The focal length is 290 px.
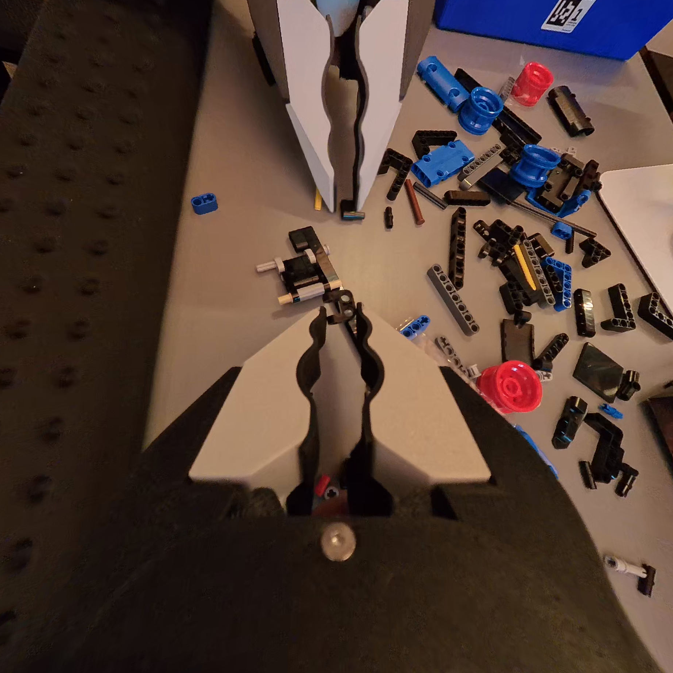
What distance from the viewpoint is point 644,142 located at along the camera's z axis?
12.35 inches

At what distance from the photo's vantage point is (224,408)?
0.079 meters

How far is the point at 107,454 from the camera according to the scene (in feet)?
0.424

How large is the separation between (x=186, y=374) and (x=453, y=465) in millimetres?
144

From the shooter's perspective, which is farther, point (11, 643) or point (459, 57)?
point (459, 57)

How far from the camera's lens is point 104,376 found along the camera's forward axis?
0.445 feet

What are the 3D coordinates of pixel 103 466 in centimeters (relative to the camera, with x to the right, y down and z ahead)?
(-9.9, 5.6, 12.7)

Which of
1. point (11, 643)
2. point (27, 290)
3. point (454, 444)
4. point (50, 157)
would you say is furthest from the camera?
point (50, 157)

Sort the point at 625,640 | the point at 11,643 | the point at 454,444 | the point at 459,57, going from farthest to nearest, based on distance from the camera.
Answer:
the point at 459,57 > the point at 11,643 > the point at 454,444 > the point at 625,640

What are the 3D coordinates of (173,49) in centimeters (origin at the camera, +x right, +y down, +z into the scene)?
(-11.0, -19.3, 20.2)

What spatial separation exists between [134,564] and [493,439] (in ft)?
0.250

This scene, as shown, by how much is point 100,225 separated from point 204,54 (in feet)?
0.567

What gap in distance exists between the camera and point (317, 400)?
0.557ft

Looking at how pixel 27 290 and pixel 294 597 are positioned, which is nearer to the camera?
pixel 294 597

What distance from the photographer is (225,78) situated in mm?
230

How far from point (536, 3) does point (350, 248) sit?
13.36 inches

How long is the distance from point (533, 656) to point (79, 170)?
0.244 metres

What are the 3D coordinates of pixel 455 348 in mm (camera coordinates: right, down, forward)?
(81, 8, 197)

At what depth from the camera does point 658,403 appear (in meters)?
0.197

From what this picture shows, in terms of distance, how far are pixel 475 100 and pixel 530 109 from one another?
9.4cm

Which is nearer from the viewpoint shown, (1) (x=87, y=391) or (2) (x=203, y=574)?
(2) (x=203, y=574)

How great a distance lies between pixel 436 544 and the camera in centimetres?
4.8

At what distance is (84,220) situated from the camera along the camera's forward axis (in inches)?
6.08
